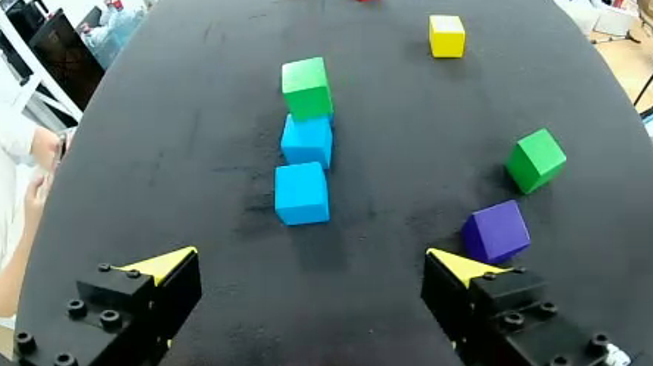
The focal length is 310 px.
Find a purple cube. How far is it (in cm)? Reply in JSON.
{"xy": [493, 230], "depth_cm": 14.7}
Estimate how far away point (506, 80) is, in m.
0.244
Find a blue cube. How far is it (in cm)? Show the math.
Location: (300, 184)
Edge pixels: (275, 196), (327, 191)
Size in pixels = sqrt((327 - 275)**2 + (196 - 191)**2) = 52 px
Actual size ~ 3.2 cm
Distance = focal length * actual size / size in pixels = 310 * 3.2 / 52 = 19.1 cm
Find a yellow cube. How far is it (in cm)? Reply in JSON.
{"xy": [447, 34], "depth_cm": 25.3}
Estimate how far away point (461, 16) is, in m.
0.311
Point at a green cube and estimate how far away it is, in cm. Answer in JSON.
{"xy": [536, 159], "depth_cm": 16.3}
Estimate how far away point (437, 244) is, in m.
0.178
